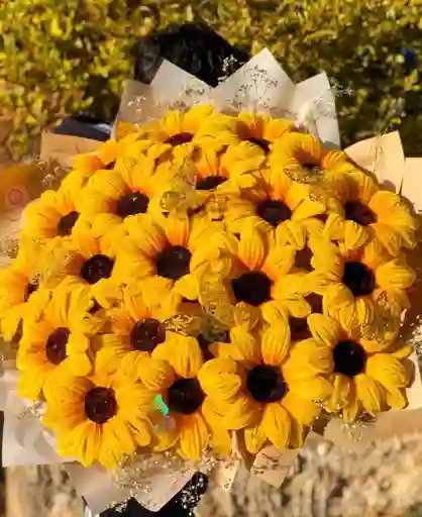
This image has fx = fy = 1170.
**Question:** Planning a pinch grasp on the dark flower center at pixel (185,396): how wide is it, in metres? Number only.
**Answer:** 0.037

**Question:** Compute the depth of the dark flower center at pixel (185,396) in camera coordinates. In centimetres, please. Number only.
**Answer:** 117.8

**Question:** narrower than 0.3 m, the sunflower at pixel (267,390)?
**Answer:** Yep

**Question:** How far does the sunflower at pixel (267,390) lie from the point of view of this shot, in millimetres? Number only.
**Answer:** 1183

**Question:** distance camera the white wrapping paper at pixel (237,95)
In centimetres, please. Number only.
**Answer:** 143.3

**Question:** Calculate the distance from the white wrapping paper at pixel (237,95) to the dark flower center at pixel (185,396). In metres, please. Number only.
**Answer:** 0.428

